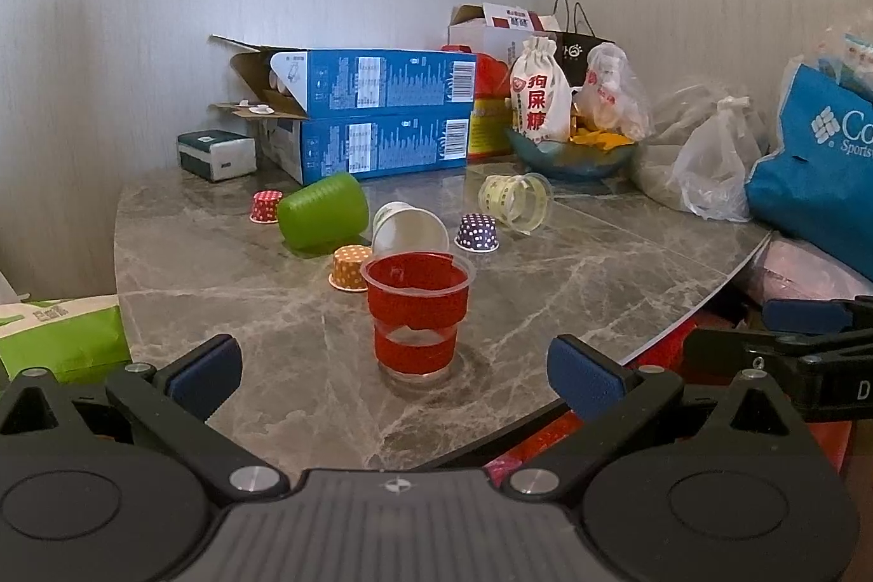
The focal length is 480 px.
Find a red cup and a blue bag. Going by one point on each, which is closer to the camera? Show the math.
Red cup: pixel (419, 349), depth ~ 29.9 cm
Blue bag: pixel (793, 188), depth ~ 50.9 cm
Comparison: 29.9 < 50.9
Closer: red cup
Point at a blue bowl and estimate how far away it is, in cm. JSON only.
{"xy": [571, 162], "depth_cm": 71.4}
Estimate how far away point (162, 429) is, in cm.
6.8
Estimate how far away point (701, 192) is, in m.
0.602
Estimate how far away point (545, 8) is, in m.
1.157
